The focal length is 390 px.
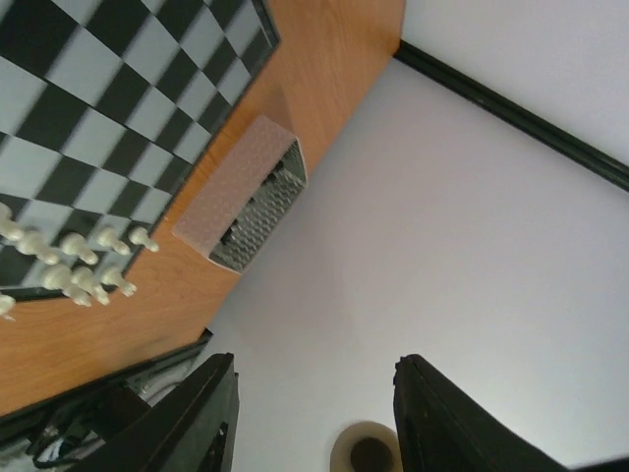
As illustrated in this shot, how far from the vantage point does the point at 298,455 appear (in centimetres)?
77.2

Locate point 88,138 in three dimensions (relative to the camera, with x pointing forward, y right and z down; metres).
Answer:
(0.231, -0.135, -0.060)

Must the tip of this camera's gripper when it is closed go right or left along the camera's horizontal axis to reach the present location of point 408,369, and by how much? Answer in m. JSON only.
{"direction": "right", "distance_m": 0.021}

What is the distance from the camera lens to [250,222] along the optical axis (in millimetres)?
559

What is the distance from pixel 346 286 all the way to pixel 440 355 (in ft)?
0.750

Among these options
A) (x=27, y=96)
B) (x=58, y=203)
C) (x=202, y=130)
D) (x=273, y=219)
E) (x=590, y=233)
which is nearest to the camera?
(x=27, y=96)

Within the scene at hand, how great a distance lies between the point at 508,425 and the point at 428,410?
2.665 ft

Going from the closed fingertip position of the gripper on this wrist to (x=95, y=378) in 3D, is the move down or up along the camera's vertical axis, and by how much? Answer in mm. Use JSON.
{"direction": "down", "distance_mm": 138}

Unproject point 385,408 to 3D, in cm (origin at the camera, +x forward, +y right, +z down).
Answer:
(75.8, 14.7, 34.0)

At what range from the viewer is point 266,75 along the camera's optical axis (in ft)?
1.304

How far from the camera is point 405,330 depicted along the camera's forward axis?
768 mm

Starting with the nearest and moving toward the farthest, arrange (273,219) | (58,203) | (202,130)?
(58,203) < (202,130) < (273,219)

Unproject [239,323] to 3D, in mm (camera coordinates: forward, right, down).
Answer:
(811, -152, 181)

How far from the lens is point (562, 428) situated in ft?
2.344

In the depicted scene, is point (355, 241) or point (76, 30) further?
point (355, 241)

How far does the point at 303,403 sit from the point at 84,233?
0.628 meters

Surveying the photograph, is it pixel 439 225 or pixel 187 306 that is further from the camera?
pixel 439 225

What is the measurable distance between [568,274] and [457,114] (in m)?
0.386

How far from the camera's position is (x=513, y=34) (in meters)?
0.608

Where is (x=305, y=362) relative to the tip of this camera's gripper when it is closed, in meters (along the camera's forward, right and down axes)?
(0.692, -0.014, 0.221)

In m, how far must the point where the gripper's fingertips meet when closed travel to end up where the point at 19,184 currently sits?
0.207

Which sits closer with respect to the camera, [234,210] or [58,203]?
[58,203]

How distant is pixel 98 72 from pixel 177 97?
71mm

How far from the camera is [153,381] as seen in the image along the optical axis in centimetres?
65.9

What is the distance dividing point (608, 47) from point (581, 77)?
74mm

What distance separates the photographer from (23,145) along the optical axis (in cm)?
19.7

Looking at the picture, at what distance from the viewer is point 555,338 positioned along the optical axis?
73.1cm
